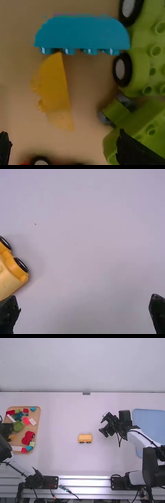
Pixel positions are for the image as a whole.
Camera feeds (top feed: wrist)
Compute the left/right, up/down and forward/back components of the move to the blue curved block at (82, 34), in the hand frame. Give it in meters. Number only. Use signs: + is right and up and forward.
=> (+0.014, +0.063, +0.032)
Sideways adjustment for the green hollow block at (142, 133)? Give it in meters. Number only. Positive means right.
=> +0.063
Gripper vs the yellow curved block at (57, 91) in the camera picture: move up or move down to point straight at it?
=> up
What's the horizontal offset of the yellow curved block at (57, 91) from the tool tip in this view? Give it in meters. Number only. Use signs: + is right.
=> -0.004
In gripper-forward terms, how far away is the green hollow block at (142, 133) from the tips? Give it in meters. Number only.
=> 0.014
